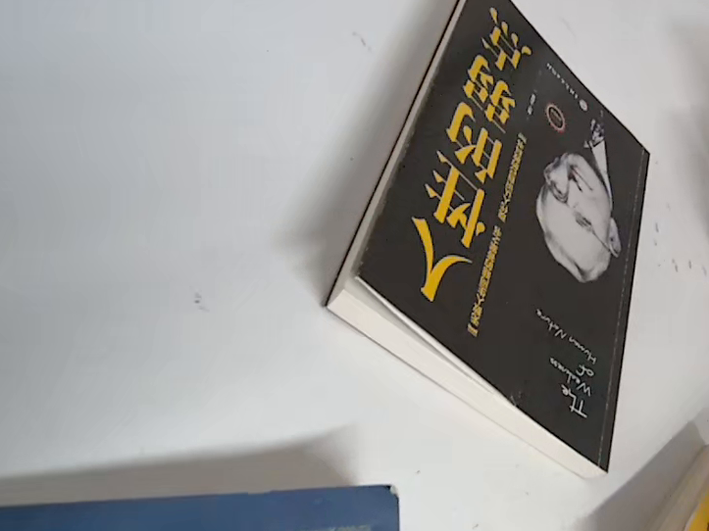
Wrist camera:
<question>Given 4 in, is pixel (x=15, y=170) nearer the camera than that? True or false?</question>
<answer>false</answer>
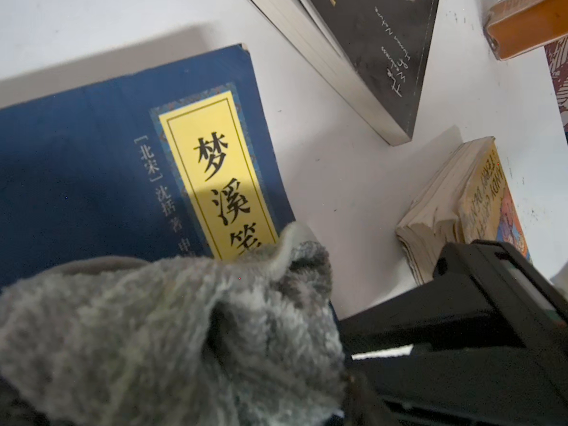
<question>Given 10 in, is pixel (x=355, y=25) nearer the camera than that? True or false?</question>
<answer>true</answer>
